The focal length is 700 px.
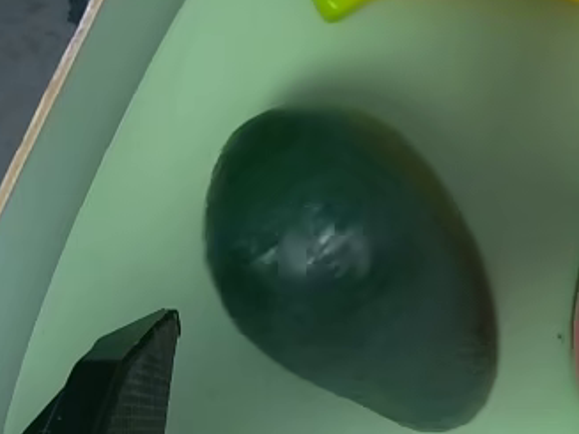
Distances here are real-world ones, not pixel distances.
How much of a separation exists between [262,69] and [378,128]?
0.035m

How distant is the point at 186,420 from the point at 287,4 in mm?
116

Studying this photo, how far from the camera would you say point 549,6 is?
0.207 meters

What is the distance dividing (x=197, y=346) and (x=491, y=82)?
0.112 m

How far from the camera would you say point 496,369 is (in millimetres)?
198

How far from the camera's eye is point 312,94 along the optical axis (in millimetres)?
195

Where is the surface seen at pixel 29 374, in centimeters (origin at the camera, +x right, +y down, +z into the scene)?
(-6.7, 4.1, 18.0)

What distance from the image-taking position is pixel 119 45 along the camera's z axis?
0.182 metres

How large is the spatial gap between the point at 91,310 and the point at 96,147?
1.65 inches

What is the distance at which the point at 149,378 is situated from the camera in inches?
4.39

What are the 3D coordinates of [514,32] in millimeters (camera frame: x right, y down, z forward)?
(65, -53, 205)

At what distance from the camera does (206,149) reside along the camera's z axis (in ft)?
0.623

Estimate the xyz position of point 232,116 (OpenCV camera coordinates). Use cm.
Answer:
(-1.5, -2.6, 19.1)

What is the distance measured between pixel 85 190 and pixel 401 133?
0.284 feet

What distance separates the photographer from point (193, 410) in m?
0.185

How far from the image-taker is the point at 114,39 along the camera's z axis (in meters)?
0.181

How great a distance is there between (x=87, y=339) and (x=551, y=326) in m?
0.132

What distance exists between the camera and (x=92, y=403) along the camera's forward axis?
9.5cm
